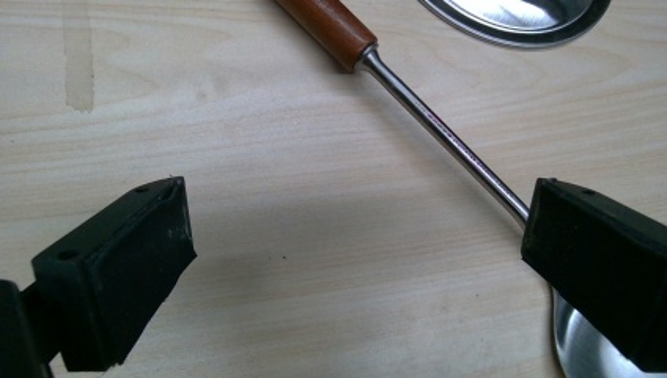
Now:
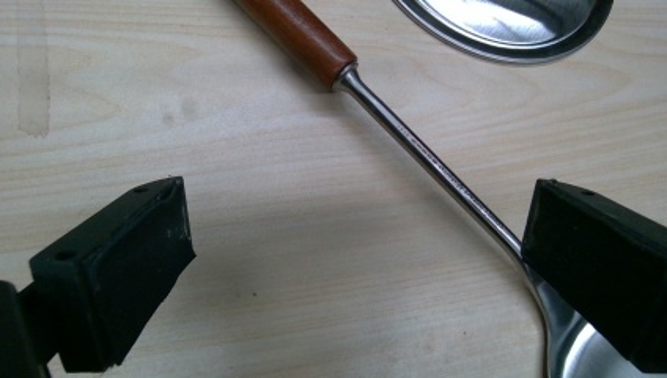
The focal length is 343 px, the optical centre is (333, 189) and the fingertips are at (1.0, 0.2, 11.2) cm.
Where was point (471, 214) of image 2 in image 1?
[484, 186]
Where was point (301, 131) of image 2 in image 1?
[324, 108]
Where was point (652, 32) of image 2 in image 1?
[651, 19]
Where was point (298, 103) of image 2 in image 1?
[321, 82]
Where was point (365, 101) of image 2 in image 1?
[386, 81]
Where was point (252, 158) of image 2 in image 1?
[279, 132]
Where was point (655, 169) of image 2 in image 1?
[654, 147]
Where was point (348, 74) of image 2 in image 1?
[369, 55]
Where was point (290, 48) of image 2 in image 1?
[314, 30]
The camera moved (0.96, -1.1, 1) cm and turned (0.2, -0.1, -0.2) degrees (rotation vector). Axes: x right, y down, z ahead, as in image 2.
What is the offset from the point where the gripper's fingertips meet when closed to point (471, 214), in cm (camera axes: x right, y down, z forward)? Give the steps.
Match in image 1: (484, 186)
Lens distortion: small
Without the rotation = (484, 186) rotated by (-0.2, 0.1, 0.2) degrees = (485, 188)
Disparity in y = 188 - 214 = -26 px
Pixels from centre = 188 - 189 = -1 px
Depth = (focal length · move down - pixels from centre · move ahead) / disparity = (343 · (-1.1) - (-1) · 1) / (-26) = (-377.3 - (-1)) / (-26) = -376.3 / (-26) = 14.5 cm
Right of the camera = (x - centre x) · depth / focal length = (471 - 333) · 14.5 / 343 = 5.8 cm
Down from the camera = (y - centre y) · depth / focal length = (214 - 189) · 14.5 / 343 = 1.1 cm
From the fingertips = (right, down, depth) - fingertips = (5.8, 1.1, 14.5) - (1.0, 0.2, 11.2) = (4.8, 0.9, 3.3) cm
Is that point where the fingertips would close? no
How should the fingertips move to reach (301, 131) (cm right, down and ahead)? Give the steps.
Match in image 1: (324, 108)
Lens distortion: small
Without the rotation = (324, 108) rotated by (-0.2, 0.1, 0.2) degrees = (325, 109)
Disparity in x = 325 - 301 = 24 px
Pixels from centre = 325 - 333 = -8 px
Depth = (focal length · move right - pixels from centre · move ahead) / disparity = (343 · 0.96 - (-8) · 1) / 24 = (329.28 - (-8)) / 24 = 337.28 / 24 = 14.1 cm
Right of the camera = (x - centre x) · depth / focal length = (301 - 333) · 14.1 / 343 = -1.3 cm
Down from the camera = (y - centre y) · depth / focal length = (131 - 189) · 14.1 / 343 = -2.4 cm
From the fingertips = (right, down, depth) - fingertips = (-1.3, -2.4, 14.1) - (1.0, 0.2, 11.2) = (-2.3, -2.6, 2.9) cm
Is that point where the fingertips would close? no
